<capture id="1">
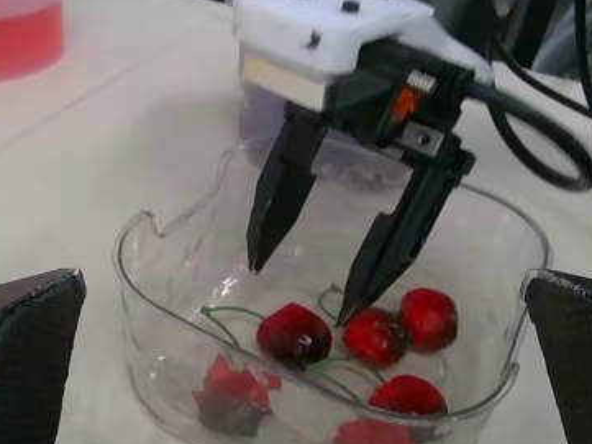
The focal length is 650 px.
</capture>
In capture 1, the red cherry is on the right.
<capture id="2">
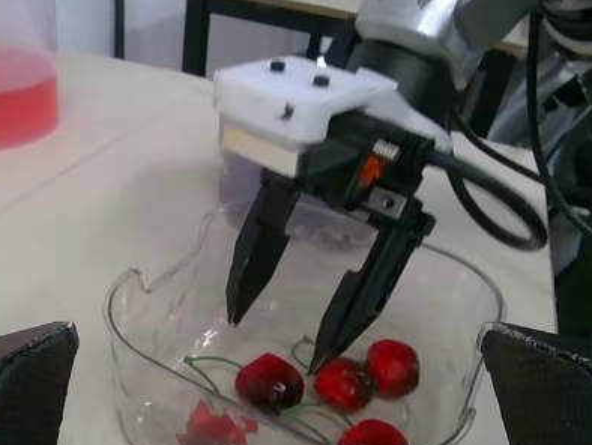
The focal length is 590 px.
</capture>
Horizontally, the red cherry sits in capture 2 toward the right.
